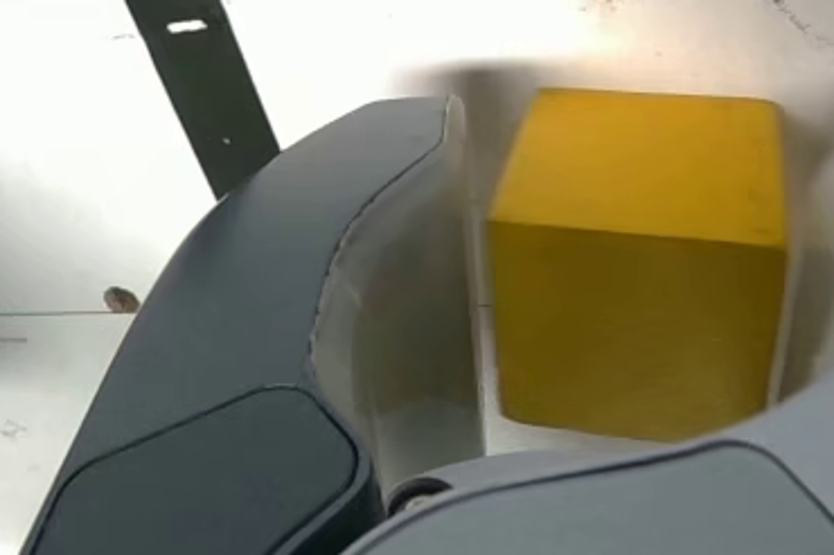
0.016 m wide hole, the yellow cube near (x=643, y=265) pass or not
No
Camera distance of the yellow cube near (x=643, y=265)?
Estimated at 0.116 m.
